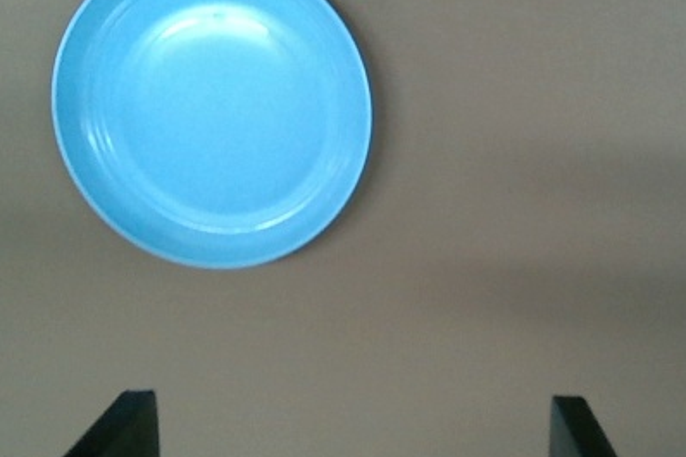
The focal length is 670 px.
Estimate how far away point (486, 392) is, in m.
0.464
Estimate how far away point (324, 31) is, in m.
0.408
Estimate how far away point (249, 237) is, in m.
0.437
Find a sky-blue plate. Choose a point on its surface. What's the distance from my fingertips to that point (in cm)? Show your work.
Where the fingertips would meet: pixel (360, 411), depth ≈ 16.4 cm
Sky-blue plate: pixel (214, 112), depth ≈ 42.8 cm
Forward = object depth − fingertip depth = 42.8 − 16.4 = 26.4 cm
Right of the fingertips ≈ -11.1 cm
Down from the fingertips ≈ -9.5 cm
Straight-line distance = √(forward² + right² + down²) = √(26.4² + (-11.1)² + (-9.5)²) = 30.2 cm
